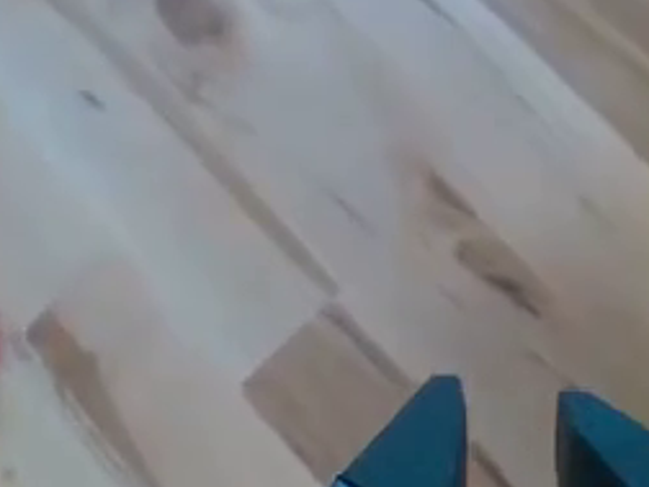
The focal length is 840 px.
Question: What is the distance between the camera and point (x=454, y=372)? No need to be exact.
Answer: 0.24 meters

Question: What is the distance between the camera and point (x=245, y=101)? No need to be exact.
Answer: 0.27 meters

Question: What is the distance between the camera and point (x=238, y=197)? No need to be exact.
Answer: 0.26 meters

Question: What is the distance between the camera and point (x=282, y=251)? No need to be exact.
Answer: 0.26 meters

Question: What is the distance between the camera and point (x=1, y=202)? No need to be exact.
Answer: 0.29 meters

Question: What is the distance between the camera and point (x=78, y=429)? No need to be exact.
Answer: 0.27 meters

